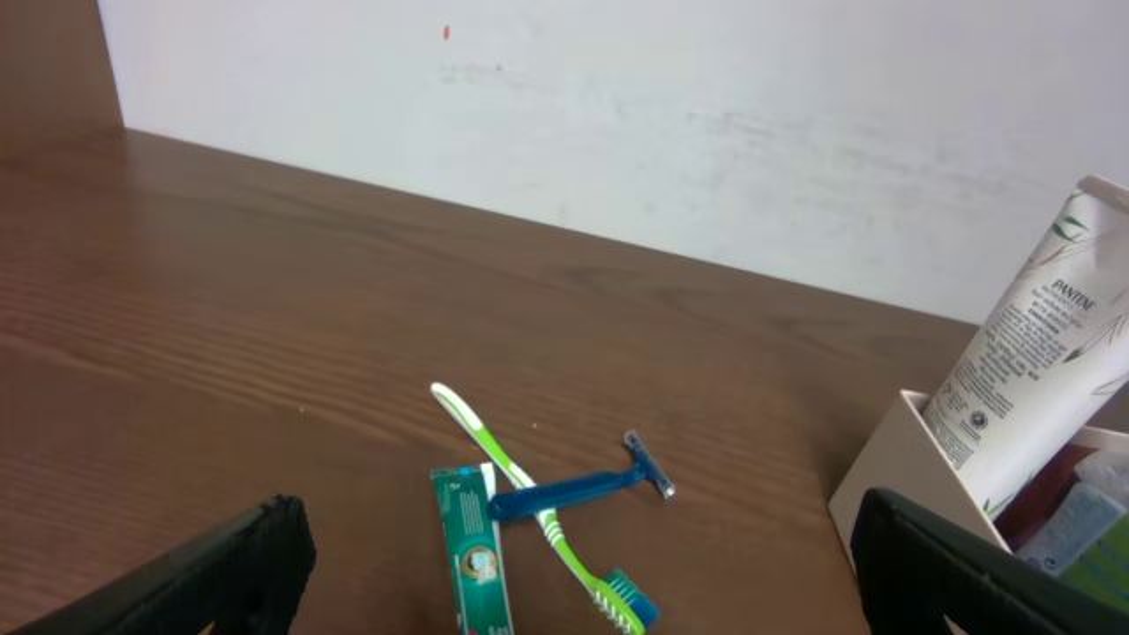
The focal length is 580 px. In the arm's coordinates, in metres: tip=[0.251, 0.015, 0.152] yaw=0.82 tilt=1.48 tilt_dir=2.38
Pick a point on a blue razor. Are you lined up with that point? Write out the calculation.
Blue razor: pixel (519, 503)
Where the gripper would land, going straight down: below the picture
Error right in the picture ≈ 0.007 m
Error up in the picture ≈ 0.131 m
Picture right, in the arm's axes = (cos(yaw), sin(yaw)) = (cos(0.82), sin(0.82)) = (0.682, 0.731)
Picture up, in the arm's axes = (-sin(yaw), cos(yaw)) = (-0.731, 0.682)
Move = error right × picture right + error up × picture up = 0.007 × (0.682, 0.731) + 0.131 × (-0.731, 0.682) = (-0.091, 0.094) m
Target = tip + move = (0.251, 0.015) + (-0.091, 0.094) = (0.160, 0.109) m
Distance to move = √((-0.091)² + 0.094²) = 0.131 m
Lined up (within 0.02 m)? 0.131 ≥ 0.02, so no
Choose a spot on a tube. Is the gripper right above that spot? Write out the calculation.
Tube: pixel (1041, 371)
Where the gripper would land, going straight down: below the picture
Error right in the picture ≈ 0.210 m
Error up in the picture ≈ 0.132 m
Picture right, in the arm's axes = (cos(yaw), sin(yaw)) = (cos(0.82), sin(0.82)) = (0.682, 0.731)
Picture up, in the arm's axes = (-sin(yaw), cos(yaw)) = (-0.731, 0.682)
Move = error right × picture right + error up × picture up = 0.210 × (0.682, 0.731) + 0.132 × (-0.731, 0.682) = (0.047, 0.244) m
Target = tip + move = (0.251, 0.015) + (0.047, 0.244) = (0.298, 0.259) m
Distance to move = √(0.047² + 0.244²) = 0.248 m
Lined up (within 0.02 m)? 0.248 ≥ 0.02, so no
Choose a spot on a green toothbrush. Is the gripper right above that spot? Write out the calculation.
Green toothbrush: pixel (613, 591)
Where the gripper would land, going straight down: below the picture
Error right in the picture ≈ 0.055 m
Error up in the picture ≈ 0.094 m
Picture right, in the arm's axes = (cos(yaw), sin(yaw)) = (cos(0.82), sin(0.82)) = (0.682, 0.731)
Picture up, in the arm's axes = (-sin(yaw), cos(yaw)) = (-0.731, 0.682)
Move = error right × picture right + error up × picture up = 0.055 × (0.682, 0.731) + 0.094 × (-0.731, 0.682) = (-0.031, 0.104) m
Target = tip + move = (0.251, 0.015) + (-0.031, 0.104) = (0.220, 0.119) m
Distance to move = √((-0.031)² + 0.104²) = 0.109 m
Lined up (within 0.02 m)? 0.109 ≥ 0.02, so no
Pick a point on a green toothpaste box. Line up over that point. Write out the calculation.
Green toothpaste box: pixel (464, 484)
Where the gripper would land, going straight down: below the picture
Error right in the picture ≈ -0.021 m
Error up in the picture ≈ 0.142 m
Picture right, in the arm's axes = (cos(yaw), sin(yaw)) = (cos(0.82), sin(0.82)) = (0.682, 0.731)
Picture up, in the arm's axes = (-sin(yaw), cos(yaw)) = (-0.731, 0.682)
Move = error right × picture right + error up × picture up = -0.021 × (0.682, 0.731) + 0.142 × (-0.731, 0.682) = (-0.118, 0.081) m
Target = tip + move = (0.251, 0.015) + (-0.118, 0.081) = (0.133, 0.096) m
Distance to move = √((-0.118)² + 0.081²) = 0.143 m
Already lined up (within 0.02 m)? 0.143 ≥ 0.02, so no
